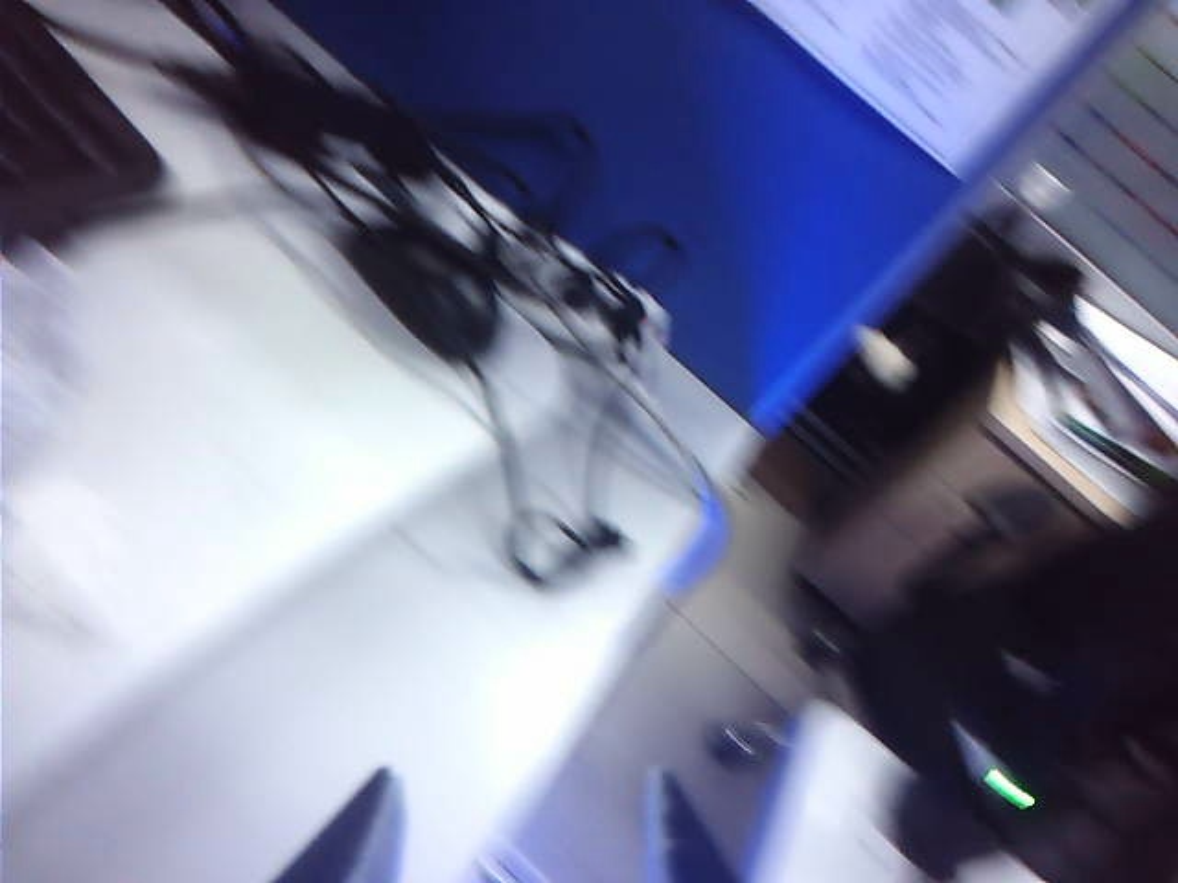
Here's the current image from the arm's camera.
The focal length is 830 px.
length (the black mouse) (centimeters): 9.4
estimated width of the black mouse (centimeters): 5.7
